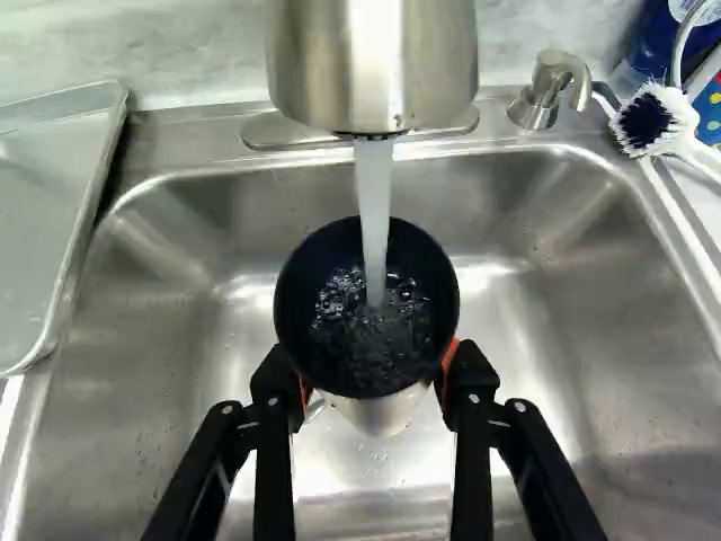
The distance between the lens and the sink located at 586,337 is 0.339 m.
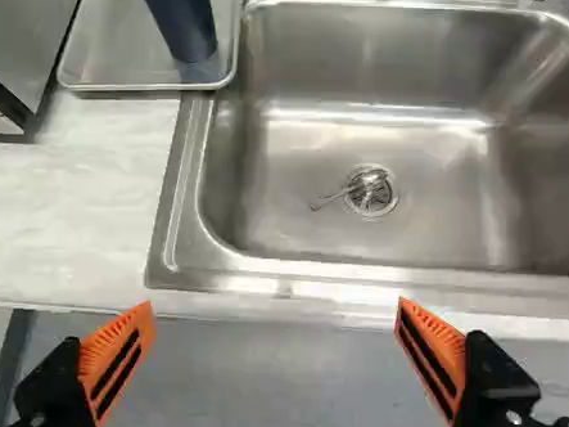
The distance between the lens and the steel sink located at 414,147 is 0.643 m.
